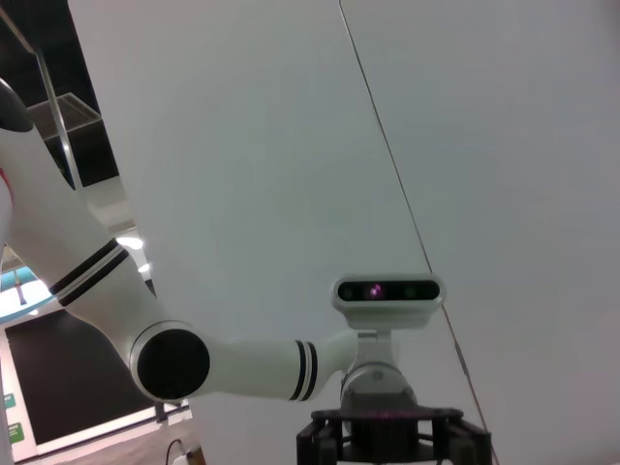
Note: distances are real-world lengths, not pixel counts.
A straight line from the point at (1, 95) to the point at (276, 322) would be 47.1cm long.
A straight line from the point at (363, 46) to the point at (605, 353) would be 51.1cm long.
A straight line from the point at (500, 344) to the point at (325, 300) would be 23.8cm long.
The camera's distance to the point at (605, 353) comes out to 75.6cm.
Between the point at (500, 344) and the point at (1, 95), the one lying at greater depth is the point at (500, 344).
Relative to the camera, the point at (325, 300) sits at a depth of 80.5cm.
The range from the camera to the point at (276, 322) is 81.2cm.
